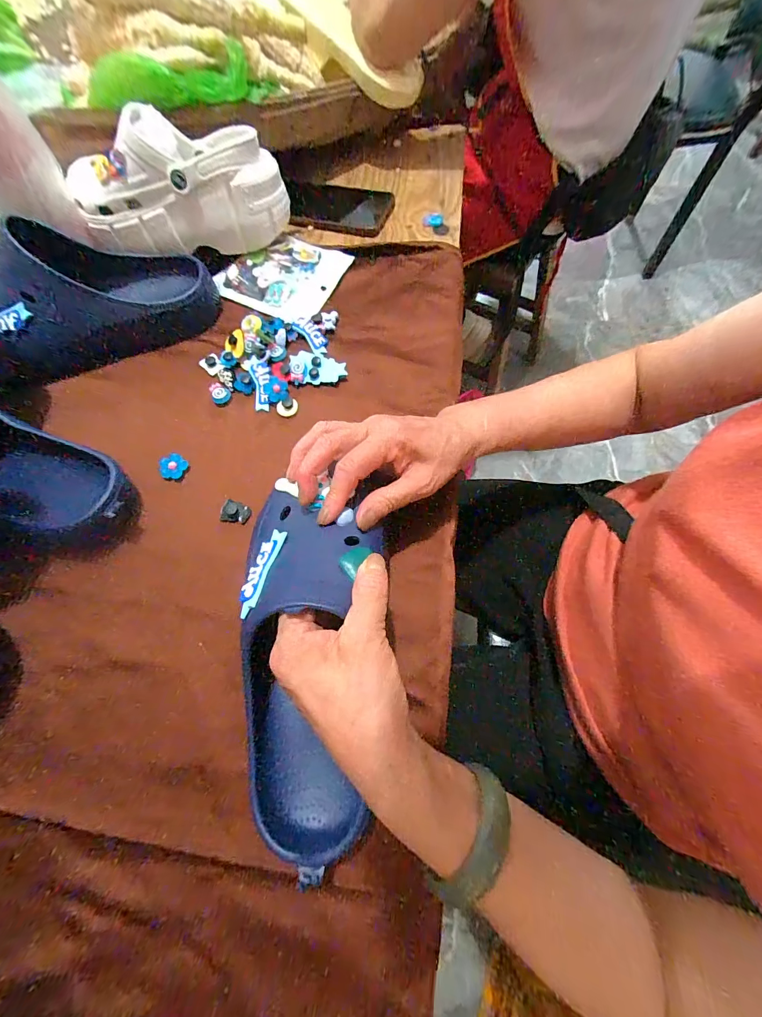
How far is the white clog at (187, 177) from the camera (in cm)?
41.9
